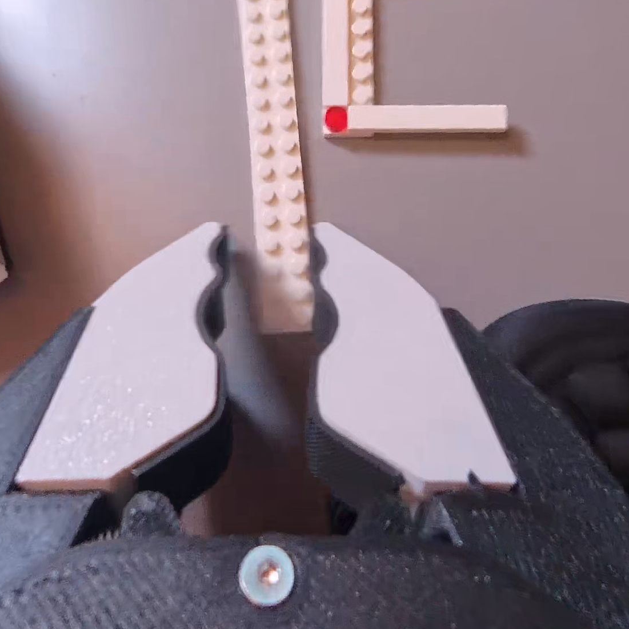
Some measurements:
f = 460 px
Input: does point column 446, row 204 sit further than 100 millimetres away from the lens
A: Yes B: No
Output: A: Yes
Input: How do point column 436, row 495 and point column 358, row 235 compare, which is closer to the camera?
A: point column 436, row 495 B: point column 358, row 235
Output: A: point column 436, row 495
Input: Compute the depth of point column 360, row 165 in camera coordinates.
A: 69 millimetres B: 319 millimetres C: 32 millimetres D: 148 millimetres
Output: D: 148 millimetres
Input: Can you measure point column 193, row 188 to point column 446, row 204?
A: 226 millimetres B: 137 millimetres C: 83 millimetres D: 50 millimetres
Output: C: 83 millimetres
